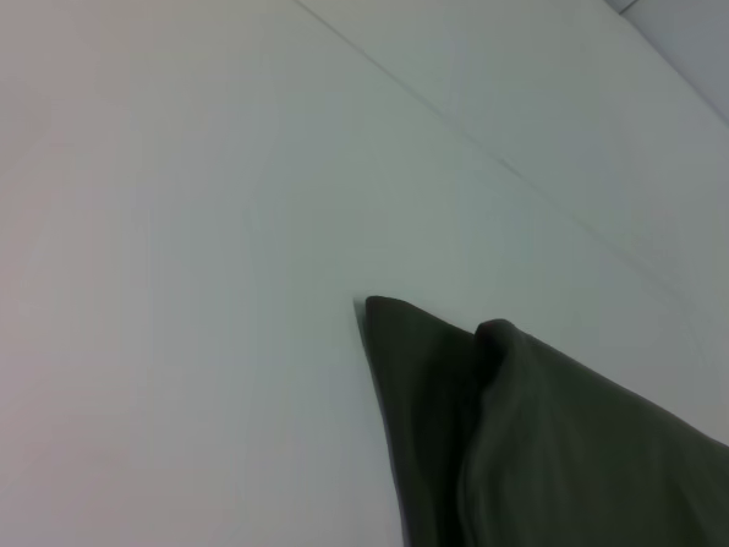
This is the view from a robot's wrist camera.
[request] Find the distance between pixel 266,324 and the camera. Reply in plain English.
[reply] That's 23.0 cm.
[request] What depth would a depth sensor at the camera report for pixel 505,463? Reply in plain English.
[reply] The depth is 26.7 cm.
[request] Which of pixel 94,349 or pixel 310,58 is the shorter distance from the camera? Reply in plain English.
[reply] Pixel 94,349 is nearer the lens.
